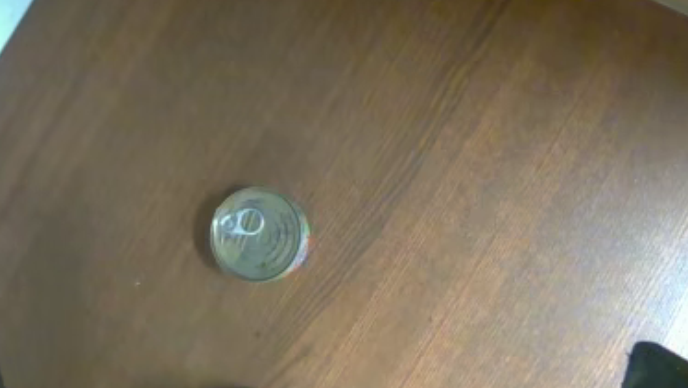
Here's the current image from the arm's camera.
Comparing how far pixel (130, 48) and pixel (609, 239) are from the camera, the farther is pixel (130, 48).
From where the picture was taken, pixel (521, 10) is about 49.1 cm away.
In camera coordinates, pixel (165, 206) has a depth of 52.7 cm.
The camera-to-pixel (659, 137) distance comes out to 46.2 cm.
